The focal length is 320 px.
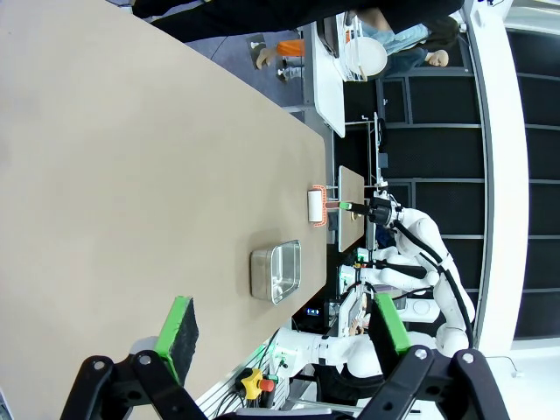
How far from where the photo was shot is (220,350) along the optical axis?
546 mm

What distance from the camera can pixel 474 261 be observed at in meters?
3.959

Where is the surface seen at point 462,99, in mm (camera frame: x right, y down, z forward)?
(2726, -1721, 3976)

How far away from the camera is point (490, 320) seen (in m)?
3.597

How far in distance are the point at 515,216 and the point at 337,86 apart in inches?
140.51

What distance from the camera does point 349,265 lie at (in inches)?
90.42

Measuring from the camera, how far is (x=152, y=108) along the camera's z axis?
1.292 ft

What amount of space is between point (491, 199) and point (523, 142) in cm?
97.9

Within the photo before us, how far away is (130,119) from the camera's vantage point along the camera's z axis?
360mm

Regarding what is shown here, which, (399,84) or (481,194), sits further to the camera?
(399,84)

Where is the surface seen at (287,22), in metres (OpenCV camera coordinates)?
(0.027, -0.651, 0.940)

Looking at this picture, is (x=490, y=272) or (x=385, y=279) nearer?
(x=385, y=279)

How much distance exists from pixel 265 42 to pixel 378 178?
264.5 cm

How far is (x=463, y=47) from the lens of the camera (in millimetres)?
3812

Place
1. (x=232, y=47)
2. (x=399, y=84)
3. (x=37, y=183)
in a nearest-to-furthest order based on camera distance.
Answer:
1. (x=37, y=183)
2. (x=232, y=47)
3. (x=399, y=84)

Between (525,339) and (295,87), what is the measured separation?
15.944ft

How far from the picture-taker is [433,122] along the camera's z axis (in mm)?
4212

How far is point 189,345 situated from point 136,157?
0.311 metres

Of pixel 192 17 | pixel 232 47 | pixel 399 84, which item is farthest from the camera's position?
pixel 399 84

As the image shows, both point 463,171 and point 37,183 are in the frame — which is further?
point 463,171

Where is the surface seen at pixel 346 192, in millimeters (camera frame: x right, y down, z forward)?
(488, -158, 2262)

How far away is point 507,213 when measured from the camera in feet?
11.593

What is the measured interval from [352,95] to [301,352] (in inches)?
176.66
